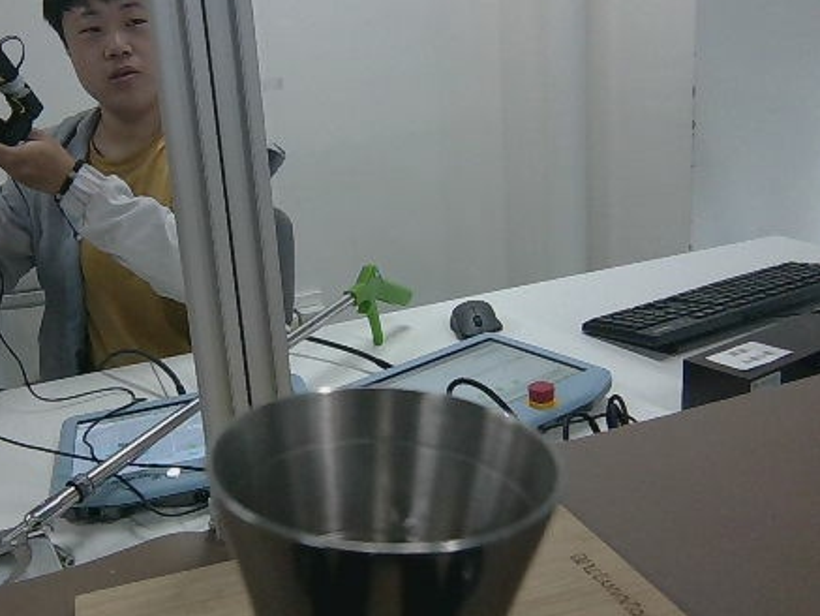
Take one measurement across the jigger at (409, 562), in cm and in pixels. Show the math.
Physical size ≈ 4.3 cm
Edges: (239, 562), (528, 562)
Size in pixels = 528 - 239 = 289 px
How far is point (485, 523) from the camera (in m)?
0.152
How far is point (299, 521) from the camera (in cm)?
15.8
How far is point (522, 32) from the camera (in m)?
2.629
